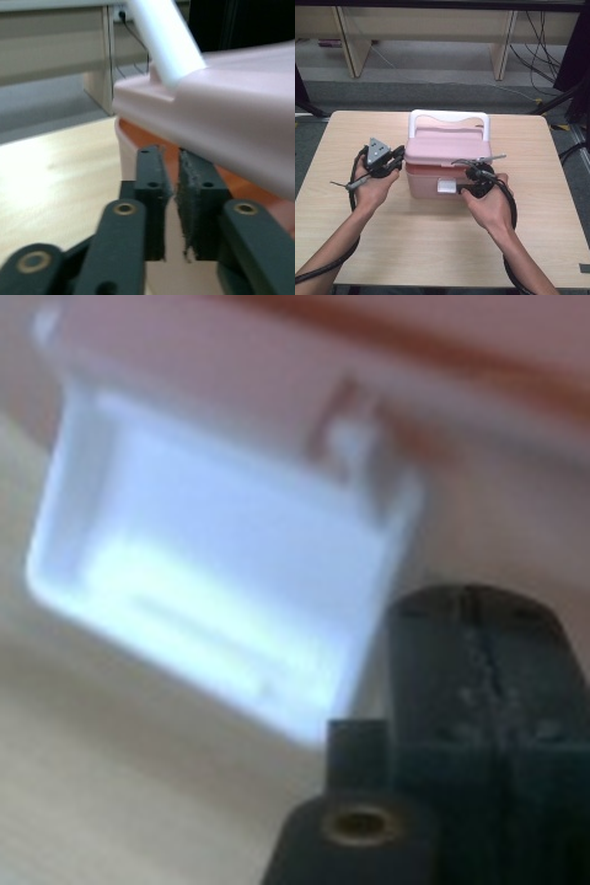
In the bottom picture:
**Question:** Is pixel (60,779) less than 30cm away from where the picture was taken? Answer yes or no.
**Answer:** Yes

